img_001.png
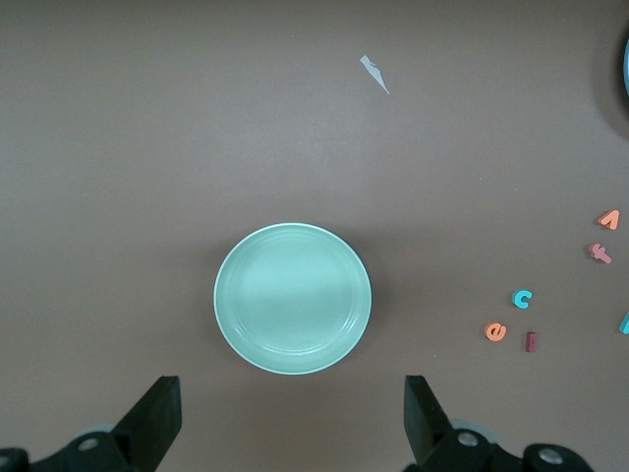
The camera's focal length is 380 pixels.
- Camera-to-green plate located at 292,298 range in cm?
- The camera is 50 centimeters from the green plate located at 292,298.
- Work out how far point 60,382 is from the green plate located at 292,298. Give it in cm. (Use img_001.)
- Straight line: 34 centimeters.
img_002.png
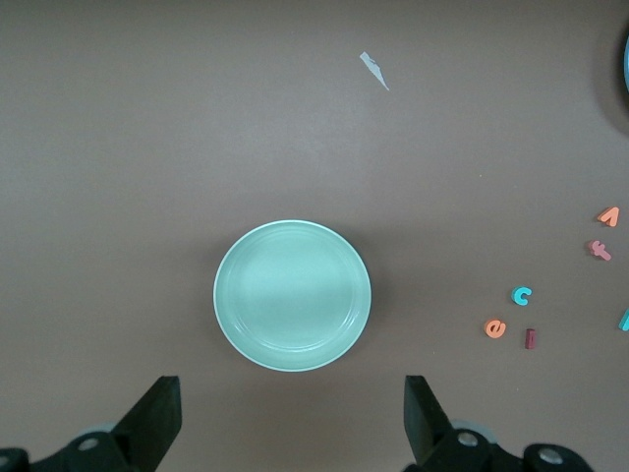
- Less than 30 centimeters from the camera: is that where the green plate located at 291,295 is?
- no
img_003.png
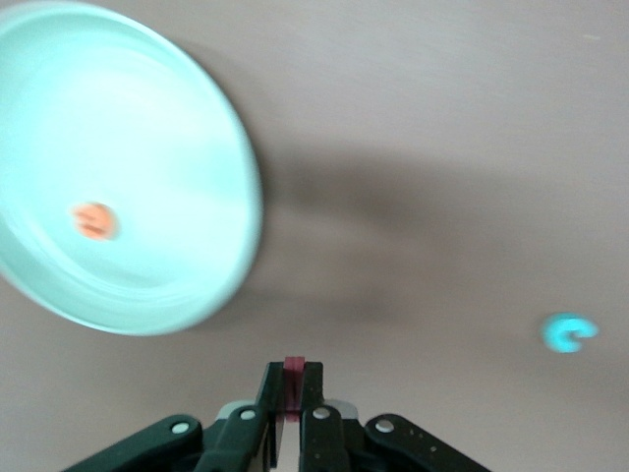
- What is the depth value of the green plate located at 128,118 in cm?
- It's about 24 centimeters away.
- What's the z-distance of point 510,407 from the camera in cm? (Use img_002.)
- Around 54 centimeters.
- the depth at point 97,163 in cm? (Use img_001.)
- 47 centimeters or so.
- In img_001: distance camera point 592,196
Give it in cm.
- Estimated at 49 centimeters.
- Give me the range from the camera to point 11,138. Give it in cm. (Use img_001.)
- I'd estimate 46 centimeters.
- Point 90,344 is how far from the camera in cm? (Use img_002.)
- Somewhere near 51 centimeters.
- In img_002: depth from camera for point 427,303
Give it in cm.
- 51 centimeters or so.
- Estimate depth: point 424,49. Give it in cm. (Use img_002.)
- Its depth is about 46 centimeters.
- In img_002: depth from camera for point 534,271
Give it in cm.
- The depth is 51 centimeters.
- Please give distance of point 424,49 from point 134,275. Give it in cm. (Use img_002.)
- About 46 centimeters apart.
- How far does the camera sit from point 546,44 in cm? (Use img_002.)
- Somewhere near 46 centimeters.
